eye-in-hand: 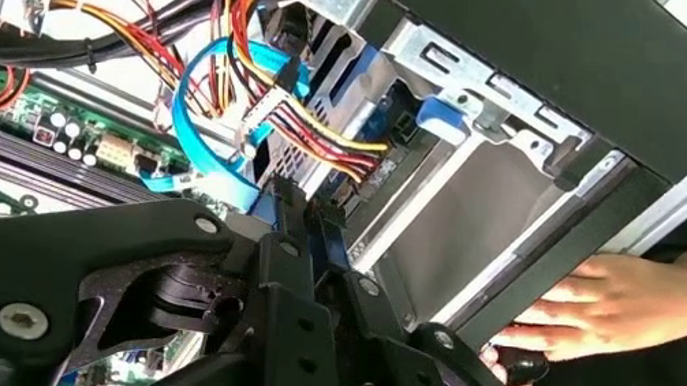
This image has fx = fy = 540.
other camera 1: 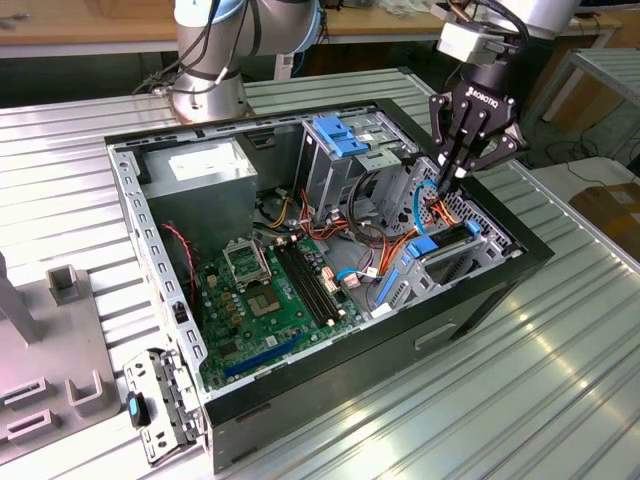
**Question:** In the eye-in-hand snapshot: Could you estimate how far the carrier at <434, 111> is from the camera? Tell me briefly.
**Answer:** 18.0 cm.

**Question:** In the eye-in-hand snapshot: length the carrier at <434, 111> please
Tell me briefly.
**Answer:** Best guess, 1.9 cm.

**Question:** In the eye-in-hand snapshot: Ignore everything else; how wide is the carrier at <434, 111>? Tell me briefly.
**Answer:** 1.1 cm or so.

